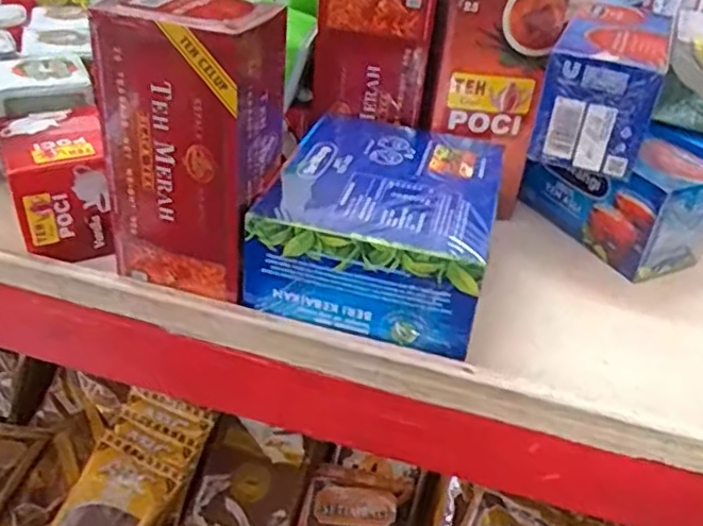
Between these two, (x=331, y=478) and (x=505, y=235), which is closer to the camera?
(x=505, y=235)

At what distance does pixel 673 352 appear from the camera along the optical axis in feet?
1.136

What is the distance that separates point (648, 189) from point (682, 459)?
0.143m

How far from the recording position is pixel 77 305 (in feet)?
1.166

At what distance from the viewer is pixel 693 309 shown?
1.244 feet

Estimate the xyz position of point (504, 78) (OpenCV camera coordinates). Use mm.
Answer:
(86, -104, 387)

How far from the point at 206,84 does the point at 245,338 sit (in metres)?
0.123

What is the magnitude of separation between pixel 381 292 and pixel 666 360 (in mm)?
149

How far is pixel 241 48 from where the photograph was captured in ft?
0.870

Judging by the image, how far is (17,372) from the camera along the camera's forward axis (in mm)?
782

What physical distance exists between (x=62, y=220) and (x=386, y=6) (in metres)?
0.205

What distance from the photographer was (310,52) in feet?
1.280

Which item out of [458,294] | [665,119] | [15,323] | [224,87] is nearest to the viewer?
[224,87]

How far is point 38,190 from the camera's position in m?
0.343

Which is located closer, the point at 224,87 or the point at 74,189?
the point at 224,87

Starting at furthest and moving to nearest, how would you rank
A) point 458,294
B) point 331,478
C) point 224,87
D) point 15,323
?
point 331,478
point 15,323
point 458,294
point 224,87

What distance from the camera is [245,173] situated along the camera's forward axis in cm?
29.8

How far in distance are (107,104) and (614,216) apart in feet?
0.907

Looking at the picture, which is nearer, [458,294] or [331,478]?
[458,294]

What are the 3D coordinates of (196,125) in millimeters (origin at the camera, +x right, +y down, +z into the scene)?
(-64, -57, 284)

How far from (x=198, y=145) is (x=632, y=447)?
227 mm

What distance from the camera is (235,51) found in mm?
265

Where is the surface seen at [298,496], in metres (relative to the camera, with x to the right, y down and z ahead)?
(-0.053, 0.234, 0.692)
